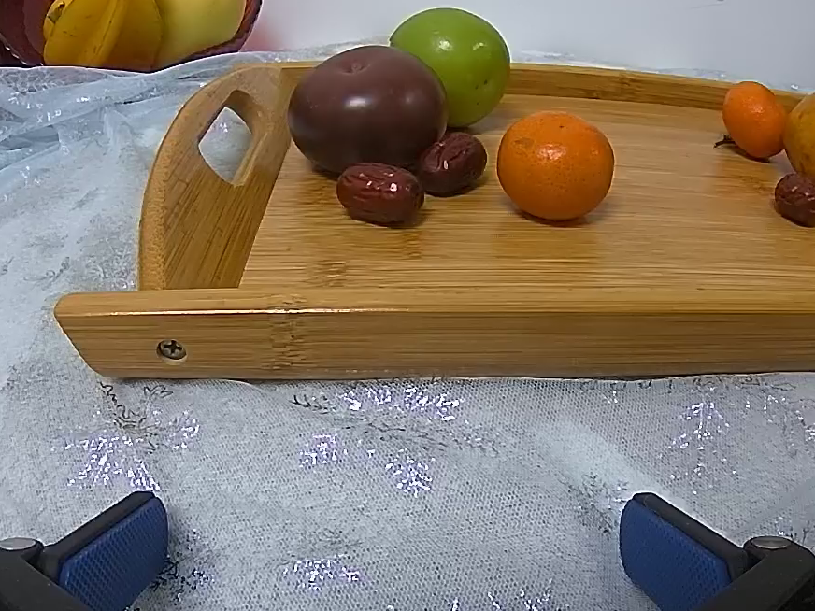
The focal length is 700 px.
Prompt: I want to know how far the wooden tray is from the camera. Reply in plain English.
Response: Around 232 mm.

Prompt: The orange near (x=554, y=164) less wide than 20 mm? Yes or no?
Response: No

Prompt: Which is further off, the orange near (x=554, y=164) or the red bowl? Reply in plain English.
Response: The red bowl is farther.

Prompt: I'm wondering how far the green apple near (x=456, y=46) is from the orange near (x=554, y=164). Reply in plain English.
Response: approx 100 mm

